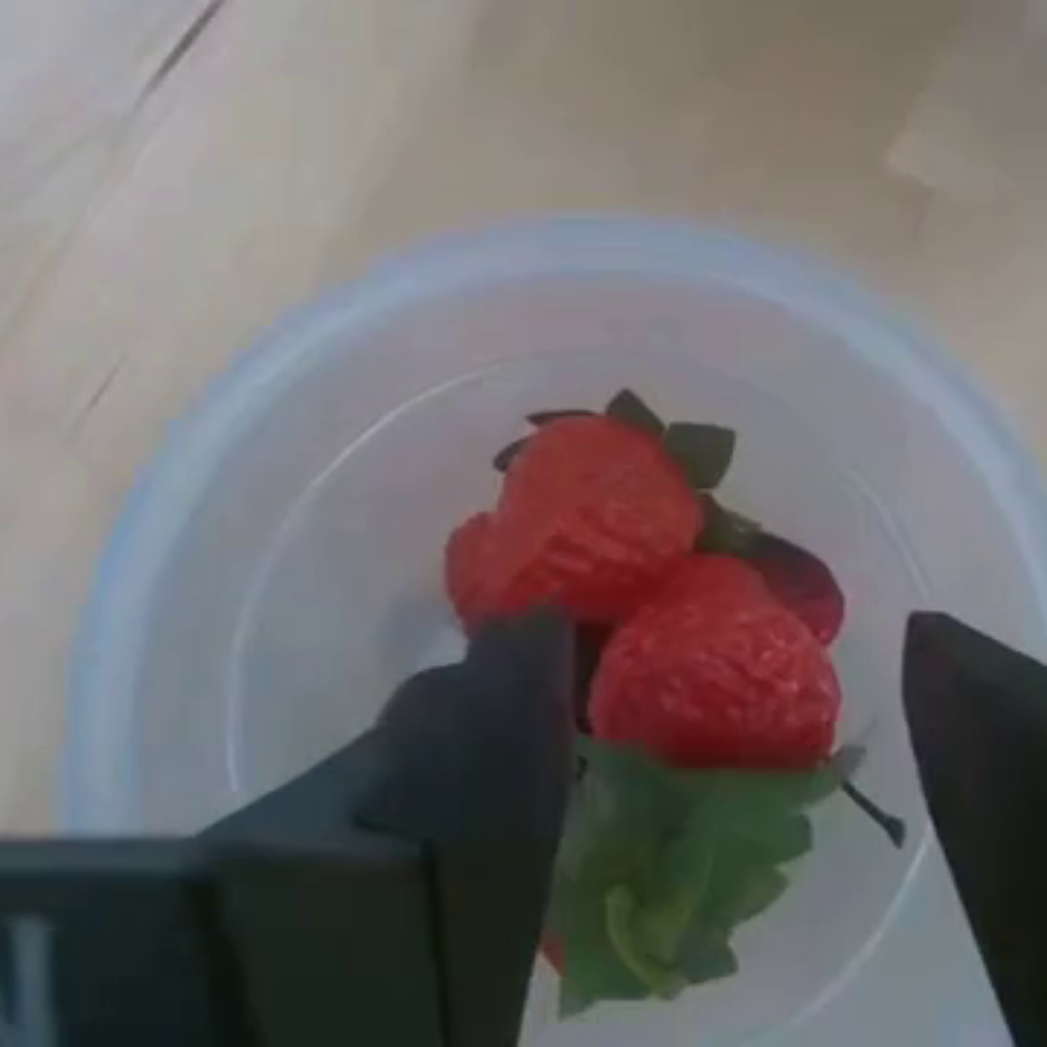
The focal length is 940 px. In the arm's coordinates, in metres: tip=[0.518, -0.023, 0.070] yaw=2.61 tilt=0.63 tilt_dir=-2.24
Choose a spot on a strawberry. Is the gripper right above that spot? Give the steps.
Strawberry: pixel (713, 667)
Going straight down, the gripper lands at: (730, 678)
Error right in the image ≈ -0.002 m
Error up in the image ≈ 0.001 m
Image right, in the arm's axes = (cos(yaw), sin(yaw)) = (cos(2.61), sin(2.61)) = (-0.862, 0.507)
Image up, in the arm's axes = (-sin(yaw), cos(yaw)) = (-0.507, -0.862)
Move = error right * image right + error up * image up = -0.002 * (-0.862, 0.507) + 0.001 * (-0.507, -0.862) = (0.001, -0.002) m
Target = tip + move = (0.518, -0.023) + (0.001, -0.002) = (0.519, -0.025) m
Distance to move = sqrt(0.001^2 + (-0.002)^2) = 0.002 m
Lined up (within 0.02 m)? 0.002 < 0.02, so yes
